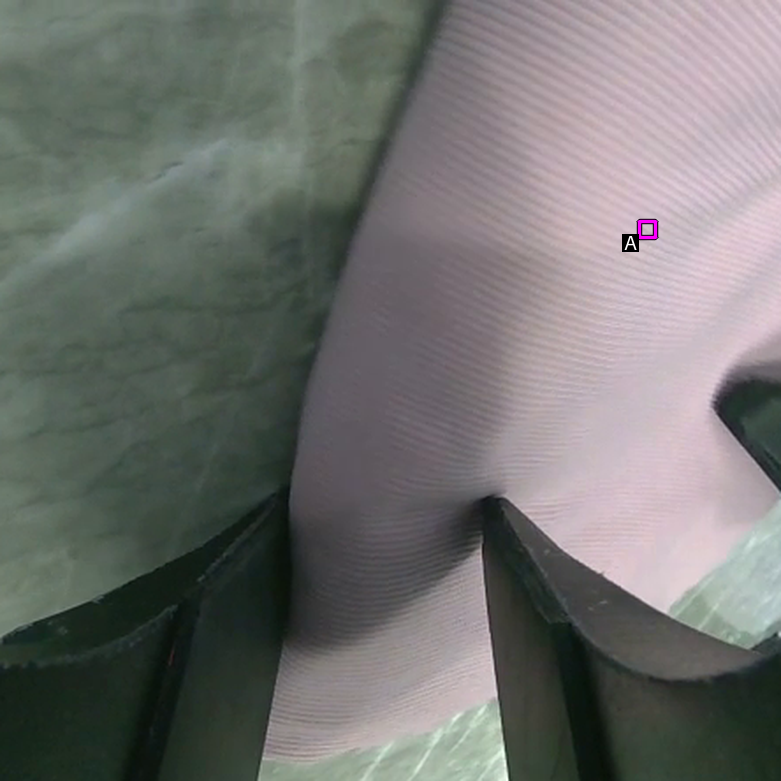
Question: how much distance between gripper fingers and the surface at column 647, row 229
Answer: approx 77 mm

